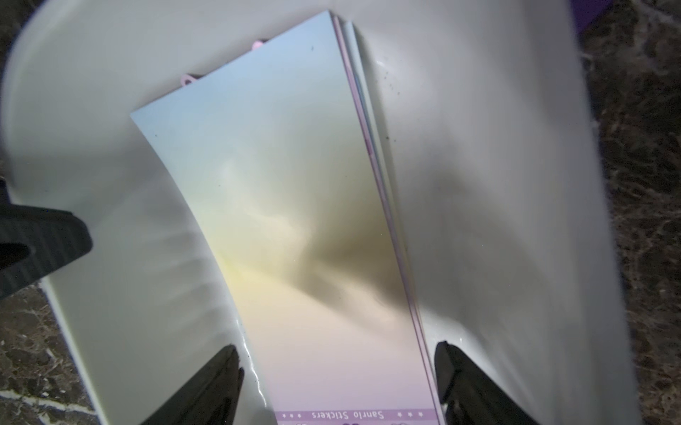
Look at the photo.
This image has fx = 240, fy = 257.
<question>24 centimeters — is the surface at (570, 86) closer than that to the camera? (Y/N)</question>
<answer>Y</answer>
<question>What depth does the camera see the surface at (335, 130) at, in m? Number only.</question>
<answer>0.108</answer>
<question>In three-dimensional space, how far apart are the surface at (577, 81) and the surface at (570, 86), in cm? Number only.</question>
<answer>0.4</answer>
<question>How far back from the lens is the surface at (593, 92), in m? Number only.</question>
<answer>0.121</answer>
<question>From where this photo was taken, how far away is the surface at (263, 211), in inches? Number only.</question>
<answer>4.8</answer>
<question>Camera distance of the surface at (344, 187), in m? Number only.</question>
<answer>0.116</answer>
